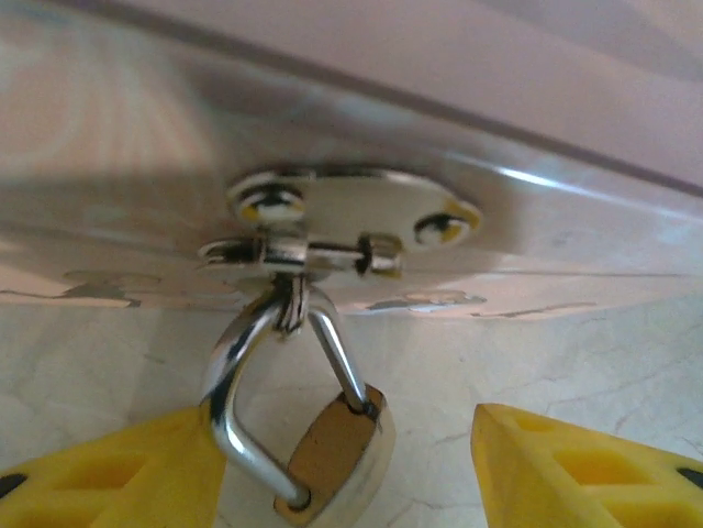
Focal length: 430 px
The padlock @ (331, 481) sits 1 centimetre from the gripper's fingertips.
